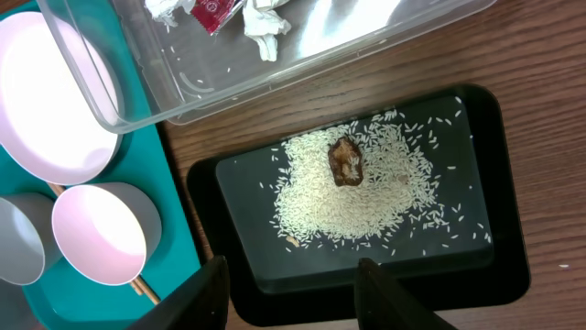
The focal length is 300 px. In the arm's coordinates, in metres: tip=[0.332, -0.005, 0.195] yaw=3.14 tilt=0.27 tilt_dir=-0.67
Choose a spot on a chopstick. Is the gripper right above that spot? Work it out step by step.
Chopstick: pixel (141, 288)
Going straight down, the gripper lands at: (334, 152)
Error right in the image ≈ -0.244 m
Error up in the image ≈ -0.199 m
Image right, in the arm's axes = (cos(yaw), sin(yaw)) = (cos(3.14), sin(3.14)) = (-1.000, 0.002)
Image up, in the arm's axes = (-sin(yaw), cos(yaw)) = (-0.002, -1.000)
Move = error right × image right + error up × image up = -0.244 × (-1.000, 0.002) + (-0.199) × (-0.002, -1.000) = (0.244, 0.199) m
New position = tip + move = (0.332, -0.005) + (0.244, 0.199) = (0.576, 0.194) m
Distance to move = √(0.244² + 0.199²) = 0.315 m
Lined up (within 0.02 m)? 0.315 ≥ 0.02, so no
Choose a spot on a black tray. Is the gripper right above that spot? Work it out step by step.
Black tray: pixel (291, 287)
Going straight down, the gripper lands at: (334, 152)
Error right in the image ≈ -0.043 m
Error up in the image ≈ -0.164 m
Image right, in the arm's axes = (cos(yaw), sin(yaw)) = (cos(3.14), sin(3.14)) = (-1.000, 0.002)
Image up, in the arm's axes = (-sin(yaw), cos(yaw)) = (-0.002, -1.000)
Move = error right × image right + error up × image up = -0.043 × (-1.000, 0.002) + (-0.164) × (-0.002, -1.000) = (0.043, 0.164) m
New position = tip + move = (0.332, -0.005) + (0.043, 0.164) = (0.375, 0.159) m
Distance to move = √(0.043² + 0.164²) = 0.170 m
Lined up (within 0.02 m)? 0.170 ≥ 0.02, so no
